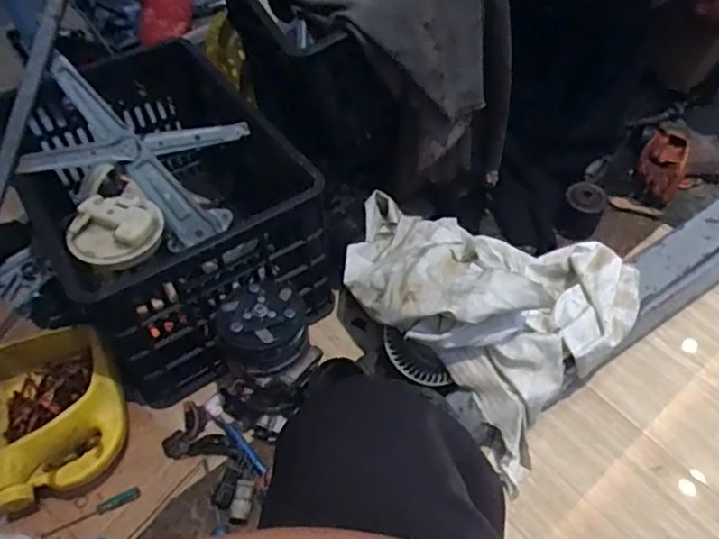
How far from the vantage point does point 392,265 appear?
34.70 inches

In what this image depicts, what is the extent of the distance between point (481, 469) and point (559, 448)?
0.437 m

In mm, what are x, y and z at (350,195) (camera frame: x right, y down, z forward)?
(-14, -127, 1027)

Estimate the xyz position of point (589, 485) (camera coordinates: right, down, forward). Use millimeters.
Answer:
(321, 301, 815)

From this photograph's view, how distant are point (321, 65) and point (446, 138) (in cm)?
21.7

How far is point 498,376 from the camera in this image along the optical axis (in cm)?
79.6

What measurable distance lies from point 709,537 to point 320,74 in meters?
0.844

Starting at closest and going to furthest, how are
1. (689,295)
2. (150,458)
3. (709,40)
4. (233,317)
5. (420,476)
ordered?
(420,476), (233,317), (150,458), (689,295), (709,40)

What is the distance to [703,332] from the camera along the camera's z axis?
0.970 m

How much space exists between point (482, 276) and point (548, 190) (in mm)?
441

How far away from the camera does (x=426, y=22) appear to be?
31.20 inches

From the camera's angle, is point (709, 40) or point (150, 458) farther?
point (709, 40)

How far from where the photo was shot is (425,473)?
41.0 centimetres

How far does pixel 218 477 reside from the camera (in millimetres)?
839

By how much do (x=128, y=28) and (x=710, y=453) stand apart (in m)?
1.499

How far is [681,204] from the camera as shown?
1.170m

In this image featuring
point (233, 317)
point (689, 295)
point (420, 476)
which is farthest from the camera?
point (689, 295)

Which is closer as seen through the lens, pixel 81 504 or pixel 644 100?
pixel 81 504

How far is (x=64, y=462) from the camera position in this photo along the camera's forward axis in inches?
31.13

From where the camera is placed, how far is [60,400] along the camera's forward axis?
86.3 cm

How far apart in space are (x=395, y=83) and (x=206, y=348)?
472 mm

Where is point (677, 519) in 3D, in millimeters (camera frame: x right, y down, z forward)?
(427, 337, 780)

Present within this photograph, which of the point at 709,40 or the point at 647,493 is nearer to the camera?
the point at 647,493
